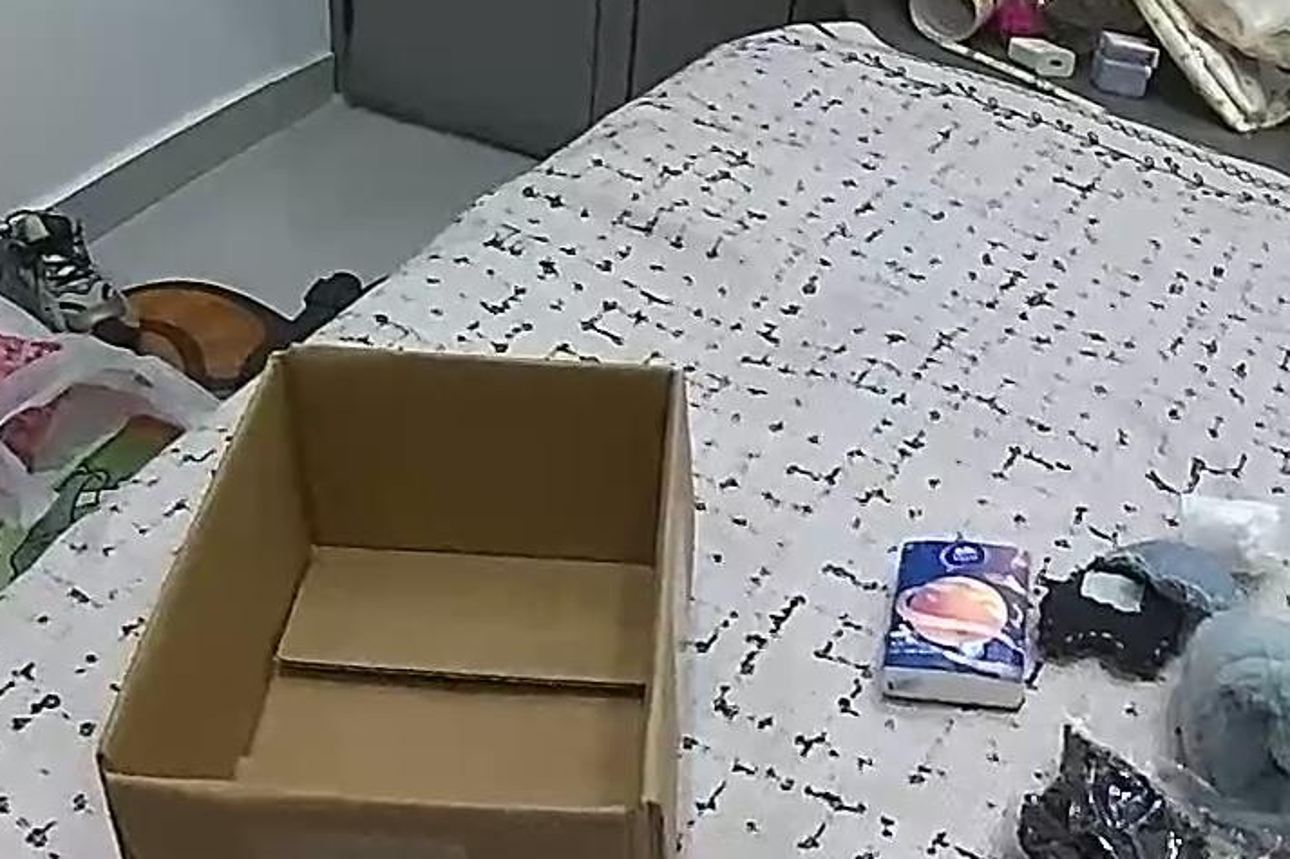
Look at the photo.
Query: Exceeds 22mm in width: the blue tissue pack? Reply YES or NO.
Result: YES
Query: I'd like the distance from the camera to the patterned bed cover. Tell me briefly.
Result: The patterned bed cover is at a depth of 714mm.
